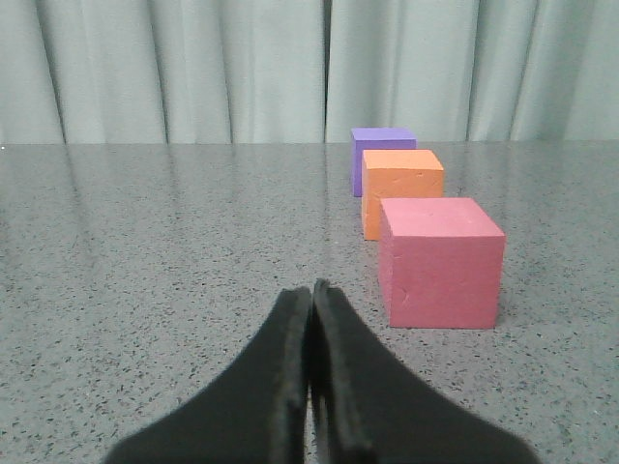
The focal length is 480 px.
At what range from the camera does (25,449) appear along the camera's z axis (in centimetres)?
20.3

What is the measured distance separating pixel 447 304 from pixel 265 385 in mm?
214

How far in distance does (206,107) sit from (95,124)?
16.0 centimetres

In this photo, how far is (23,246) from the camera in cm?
38.9

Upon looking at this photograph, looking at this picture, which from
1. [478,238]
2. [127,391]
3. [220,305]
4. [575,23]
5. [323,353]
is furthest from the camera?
[575,23]

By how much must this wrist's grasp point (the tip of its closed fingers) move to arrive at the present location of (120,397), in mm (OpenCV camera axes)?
(-90, 56, 114)

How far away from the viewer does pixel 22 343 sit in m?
0.270

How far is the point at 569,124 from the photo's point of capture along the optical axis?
2.284 ft

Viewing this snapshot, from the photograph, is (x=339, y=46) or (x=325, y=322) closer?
(x=325, y=322)

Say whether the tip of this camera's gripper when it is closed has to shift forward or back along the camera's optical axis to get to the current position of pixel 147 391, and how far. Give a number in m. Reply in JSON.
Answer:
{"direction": "forward", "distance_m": 0.118}

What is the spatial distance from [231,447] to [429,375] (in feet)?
0.677

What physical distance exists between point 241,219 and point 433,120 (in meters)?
0.376

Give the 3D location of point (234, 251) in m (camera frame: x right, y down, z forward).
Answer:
(-0.059, 0.031, 0.374)

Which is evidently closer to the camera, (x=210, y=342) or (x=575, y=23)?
(x=210, y=342)

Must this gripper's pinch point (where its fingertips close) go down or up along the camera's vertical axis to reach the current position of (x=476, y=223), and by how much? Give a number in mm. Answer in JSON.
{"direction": "up", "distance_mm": 27}

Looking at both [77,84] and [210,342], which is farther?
[77,84]

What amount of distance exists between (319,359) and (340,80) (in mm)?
607

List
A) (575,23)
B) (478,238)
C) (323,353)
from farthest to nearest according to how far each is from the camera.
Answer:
(575,23)
(478,238)
(323,353)

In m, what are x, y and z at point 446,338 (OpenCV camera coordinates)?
(0.077, 0.071, 0.269)

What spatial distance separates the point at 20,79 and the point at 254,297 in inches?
21.45

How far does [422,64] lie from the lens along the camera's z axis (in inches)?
25.94

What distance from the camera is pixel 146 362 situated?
0.253 metres

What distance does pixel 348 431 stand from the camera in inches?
2.27

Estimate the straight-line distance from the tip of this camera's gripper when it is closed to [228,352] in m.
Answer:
0.157

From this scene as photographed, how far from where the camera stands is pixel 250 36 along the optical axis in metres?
0.660

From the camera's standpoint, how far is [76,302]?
309mm

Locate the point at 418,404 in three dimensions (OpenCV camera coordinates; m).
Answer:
(0.015, 0.026, 0.064)
